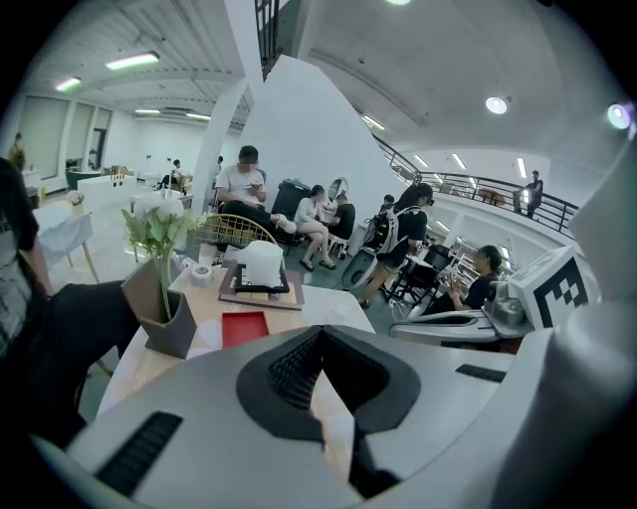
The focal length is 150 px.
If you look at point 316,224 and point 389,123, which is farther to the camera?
point 389,123

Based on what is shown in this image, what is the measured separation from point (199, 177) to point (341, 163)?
2.65 m

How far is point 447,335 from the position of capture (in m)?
0.09

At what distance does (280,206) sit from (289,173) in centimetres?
78.5

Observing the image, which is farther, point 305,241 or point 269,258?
point 305,241

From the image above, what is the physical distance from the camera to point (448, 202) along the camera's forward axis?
12.807ft

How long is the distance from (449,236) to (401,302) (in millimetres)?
3301

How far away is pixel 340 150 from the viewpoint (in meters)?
2.80

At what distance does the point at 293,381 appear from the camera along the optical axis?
0.226ft

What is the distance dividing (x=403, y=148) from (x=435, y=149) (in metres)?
1.08

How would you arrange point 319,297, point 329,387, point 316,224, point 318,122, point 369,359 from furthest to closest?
point 318,122
point 316,224
point 319,297
point 329,387
point 369,359

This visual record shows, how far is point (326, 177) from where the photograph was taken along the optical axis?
2.93 meters

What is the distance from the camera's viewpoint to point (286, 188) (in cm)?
232.5

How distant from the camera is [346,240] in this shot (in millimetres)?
2762

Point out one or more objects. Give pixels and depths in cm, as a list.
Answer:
- red tray (244,327): 30.2 cm

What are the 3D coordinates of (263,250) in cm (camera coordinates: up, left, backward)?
(0.7, 14.4, -36.7)

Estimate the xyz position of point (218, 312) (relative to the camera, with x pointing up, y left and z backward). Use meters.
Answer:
(-0.145, 0.245, -0.308)

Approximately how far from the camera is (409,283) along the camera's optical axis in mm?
2214
